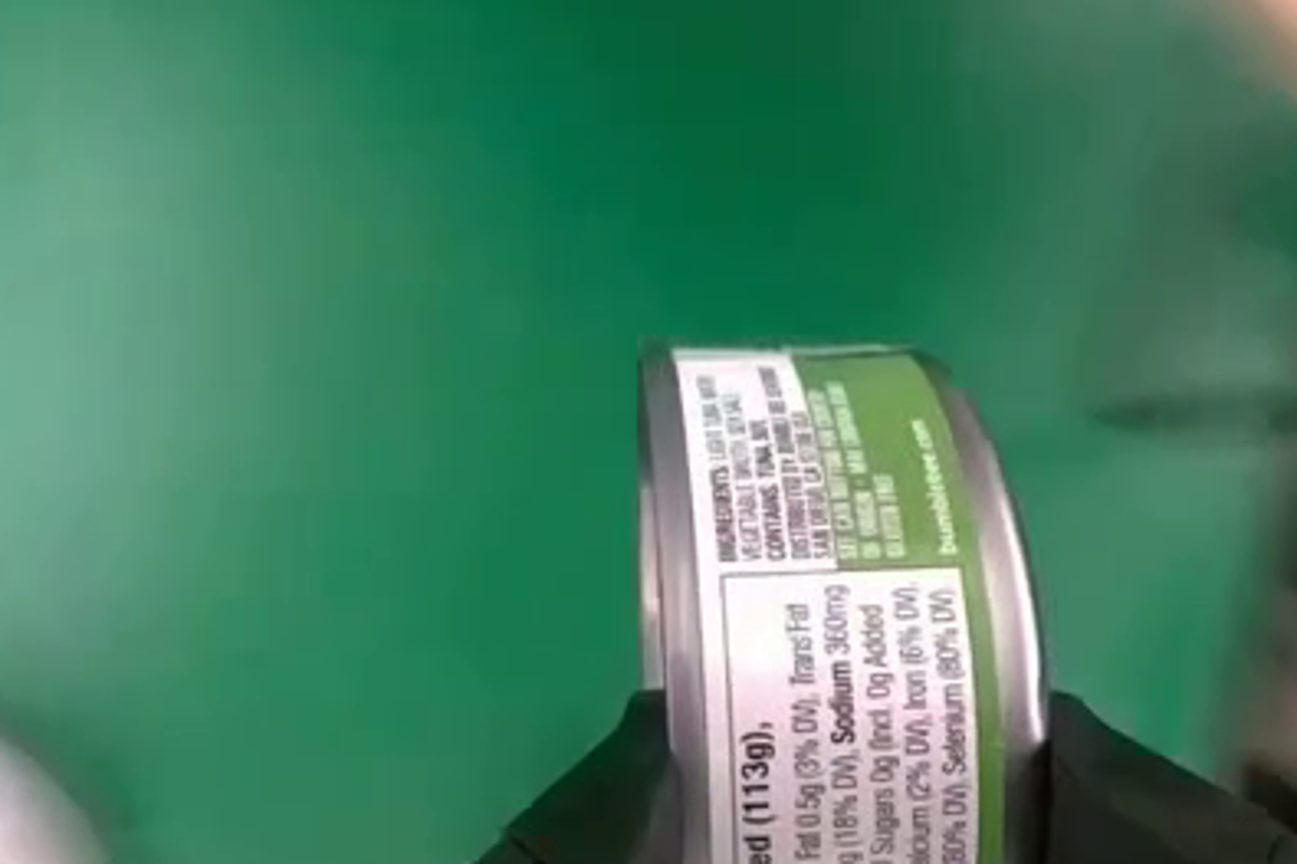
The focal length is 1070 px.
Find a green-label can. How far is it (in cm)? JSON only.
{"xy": [842, 638], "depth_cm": 9.0}
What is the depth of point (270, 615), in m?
0.23
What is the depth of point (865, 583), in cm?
9.2
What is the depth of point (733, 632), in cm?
9.0
